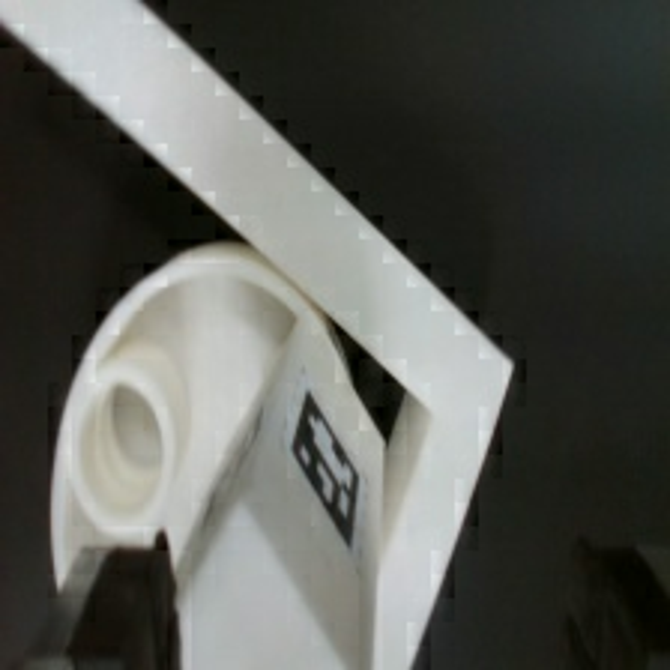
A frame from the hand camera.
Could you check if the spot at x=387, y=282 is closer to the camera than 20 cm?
Yes
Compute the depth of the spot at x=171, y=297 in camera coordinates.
It's roughly 16.3 cm from the lens.
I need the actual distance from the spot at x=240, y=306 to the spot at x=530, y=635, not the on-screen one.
About 14.6 cm, straight-line.
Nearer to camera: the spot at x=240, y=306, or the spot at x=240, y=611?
The spot at x=240, y=611 sits closer.
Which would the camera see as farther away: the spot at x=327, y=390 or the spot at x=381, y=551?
The spot at x=381, y=551 is the farther one.
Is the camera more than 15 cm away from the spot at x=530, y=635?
Yes
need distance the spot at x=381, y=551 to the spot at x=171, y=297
Just about 8.8 cm.
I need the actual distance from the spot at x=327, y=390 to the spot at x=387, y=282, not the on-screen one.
Around 3.0 cm, point to point.
